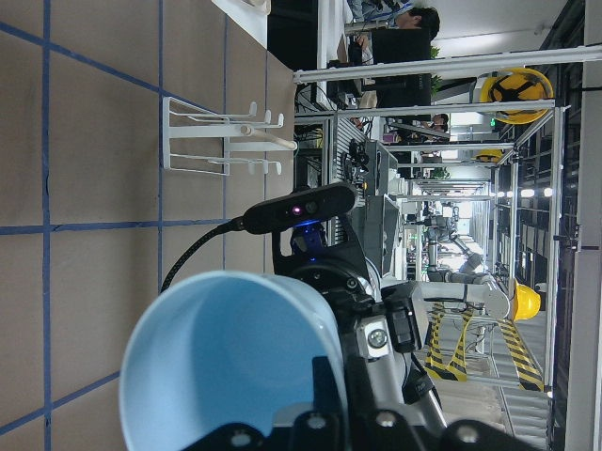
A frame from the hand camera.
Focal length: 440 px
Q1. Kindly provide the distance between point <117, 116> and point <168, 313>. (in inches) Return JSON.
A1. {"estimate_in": 23.7}

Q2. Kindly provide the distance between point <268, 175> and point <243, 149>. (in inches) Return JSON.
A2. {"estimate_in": 10.2}

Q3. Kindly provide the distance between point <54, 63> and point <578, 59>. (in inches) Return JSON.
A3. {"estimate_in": 47.7}

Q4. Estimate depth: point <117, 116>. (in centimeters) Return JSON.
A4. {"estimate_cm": 68.2}

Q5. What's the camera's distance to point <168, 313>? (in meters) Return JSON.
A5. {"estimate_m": 0.169}

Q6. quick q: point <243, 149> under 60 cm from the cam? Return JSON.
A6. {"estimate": false}

